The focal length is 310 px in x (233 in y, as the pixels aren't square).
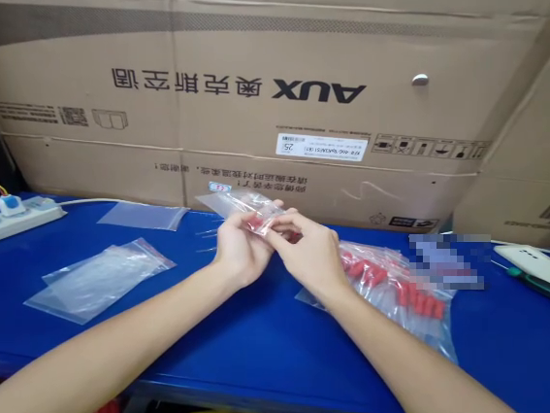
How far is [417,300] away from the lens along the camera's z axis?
0.428m

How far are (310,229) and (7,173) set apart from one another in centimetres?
65.5

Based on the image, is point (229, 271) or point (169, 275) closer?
point (229, 271)

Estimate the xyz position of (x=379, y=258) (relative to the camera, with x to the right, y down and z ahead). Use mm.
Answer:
(154, 102, 474)

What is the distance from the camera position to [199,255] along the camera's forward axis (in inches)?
19.74

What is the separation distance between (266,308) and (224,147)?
34.6cm

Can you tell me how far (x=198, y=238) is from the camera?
1.798 ft

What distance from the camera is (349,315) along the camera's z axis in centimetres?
33.2

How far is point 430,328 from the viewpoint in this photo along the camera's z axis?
1.325 ft

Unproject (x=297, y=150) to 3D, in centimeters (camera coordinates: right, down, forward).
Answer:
(3.7, -12.6, 52.4)

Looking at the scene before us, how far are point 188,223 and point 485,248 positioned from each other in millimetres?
581

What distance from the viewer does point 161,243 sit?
0.522 m

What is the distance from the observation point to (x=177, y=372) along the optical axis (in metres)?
0.318

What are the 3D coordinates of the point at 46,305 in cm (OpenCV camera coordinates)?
(-28.9, 16.5, 37.4)

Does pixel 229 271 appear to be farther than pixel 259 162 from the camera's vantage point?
No

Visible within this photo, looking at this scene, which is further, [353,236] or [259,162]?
[353,236]

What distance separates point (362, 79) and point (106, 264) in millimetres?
517

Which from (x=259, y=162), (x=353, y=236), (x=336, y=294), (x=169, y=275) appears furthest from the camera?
(x=353, y=236)

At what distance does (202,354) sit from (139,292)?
14.5 centimetres

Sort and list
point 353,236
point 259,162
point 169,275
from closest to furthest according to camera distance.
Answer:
point 169,275 < point 259,162 < point 353,236

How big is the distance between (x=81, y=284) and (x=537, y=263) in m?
0.758

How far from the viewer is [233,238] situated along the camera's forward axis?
15.07 inches

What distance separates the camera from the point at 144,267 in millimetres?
453
